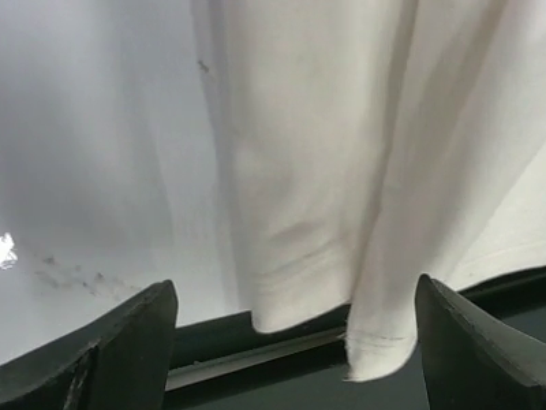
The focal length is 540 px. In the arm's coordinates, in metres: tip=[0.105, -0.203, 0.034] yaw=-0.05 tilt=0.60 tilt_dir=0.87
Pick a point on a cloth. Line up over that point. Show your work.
Cloth: pixel (456, 75)
Where the gripper would land: (261, 256)
Error right in the image ≈ 0.060 m
Error up in the image ≈ 0.054 m
Image right, in the arm's axes = (cos(yaw), sin(yaw)) = (cos(-0.05), sin(-0.05)) = (0.999, -0.050)
Image up, in the arm's axes = (-sin(yaw), cos(yaw)) = (0.050, 0.999)
Move = error right * image right + error up * image up = 0.060 * (0.999, -0.050) + 0.054 * (0.050, 0.999) = (0.063, 0.051) m
New position = tip + move = (0.105, -0.203) + (0.063, 0.051) = (0.168, -0.152) m
Length of the move = sqrt(0.063^2 + 0.051^2) = 0.081 m
Already lined up (within 0.02 m)? 0.081 >= 0.02, so no
